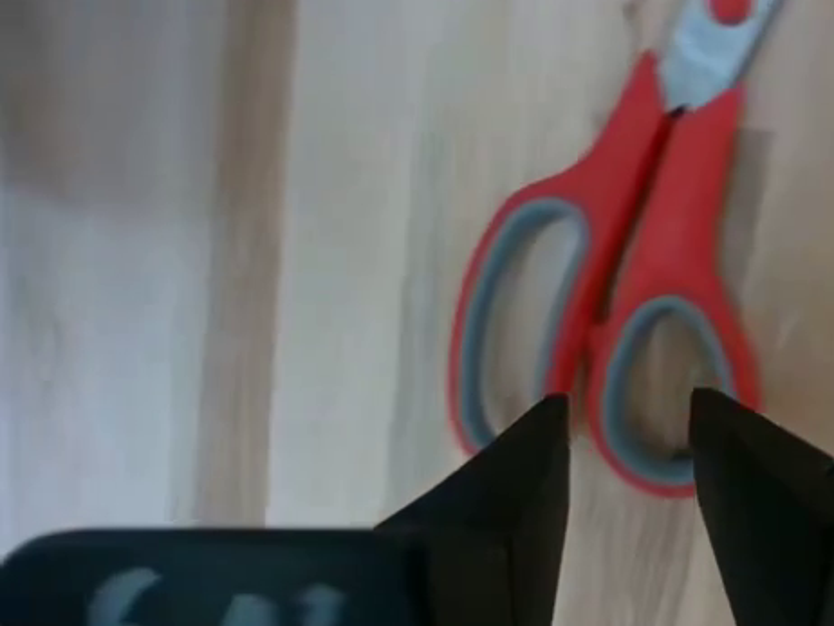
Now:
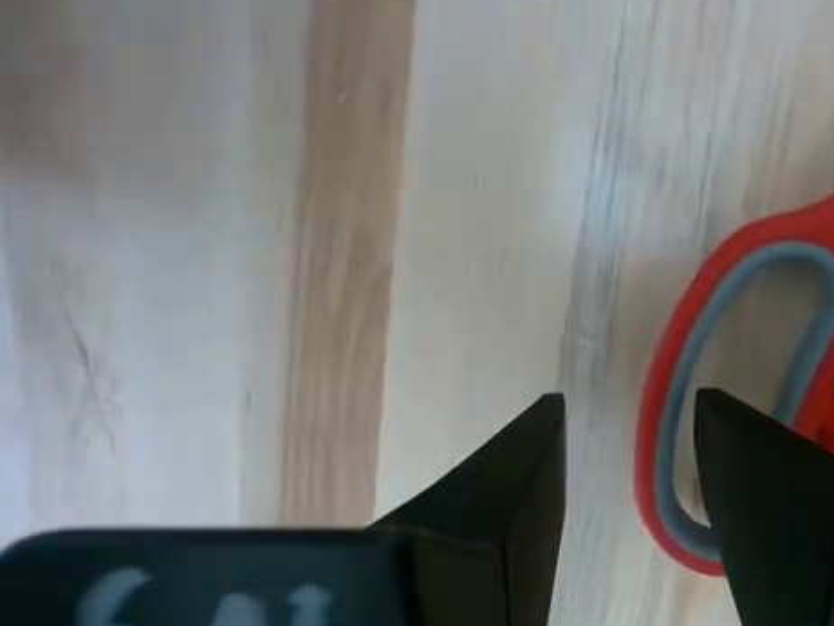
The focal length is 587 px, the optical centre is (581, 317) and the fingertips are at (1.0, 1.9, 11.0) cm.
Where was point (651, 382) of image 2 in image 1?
[460, 320]
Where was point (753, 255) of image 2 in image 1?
[519, 210]
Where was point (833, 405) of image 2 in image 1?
[588, 330]
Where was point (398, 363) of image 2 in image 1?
[286, 328]
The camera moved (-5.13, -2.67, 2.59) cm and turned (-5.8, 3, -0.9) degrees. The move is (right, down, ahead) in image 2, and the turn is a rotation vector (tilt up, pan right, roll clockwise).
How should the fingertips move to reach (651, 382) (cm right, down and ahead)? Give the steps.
Same point in image 1: (460, 320)
Lens distortion: small
With the camera's turn undone = (460, 320) rotated by (5.8, -3, 0.9) degrees = (427, 258)
Shift in x = 427 - 651 = -224 px
Pixels from centre = 427 - 581 = -154 px
Depth = (focal length × move right - pixels from centre × move ahead) / shift = (587 × (-5.13) - (-154) × 2.59) / (-224) = (-3011.31 - (-398.86)) / (-224) = -2612.45 / (-224) = 11.7 cm
Right of the camera = (x - centre x) × depth / focal length = (651 - 581) × 11.7 / 587 = 1.4 cm
Down from the camera = (y - centre y) × depth / focal length = (382 - 317) × 11.7 / 587 = 1.3 cm
Offset = (right, down, depth) - fingertips = (1.4, 1.3, 11.7) - (1.0, 1.9, 11.0) = (0.4, -0.6, 0.7) cm
Between the fingers? maybe
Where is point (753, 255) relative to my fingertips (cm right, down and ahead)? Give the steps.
Same point in image 1: (519, 210)
Lens distortion: small
With the camera's turn undone = (519, 210) rotated by (5.8, -3, 0.9) degrees = (488, 145)
Shift in x = 488 - 753 = -265 px
Pixels from centre = 488 - 581 = -93 px
Depth = (focal length × move right - pixels from centre × move ahead) / shift = (587 × (-5.13) - (-93) × 2.59) / (-265) = (-3011.31 - (-240.87)) / (-265) = -2770.44 / (-265) = 10.5 cm
Right of the camera = (x - centre x) × depth / focal length = (753 - 581) × 10.5 / 587 = 3.1 cm
Down from the camera = (y - centre y) × depth / focal length = (255 - 317) × 10.5 / 587 = -1.1 cm
Offset = (right, down, depth) - fingertips = (3.1, -1.1, 10.5) - (1.0, 1.9, 11.0) = (2.1, -3.0, -0.5) cm
Between the fingers? no
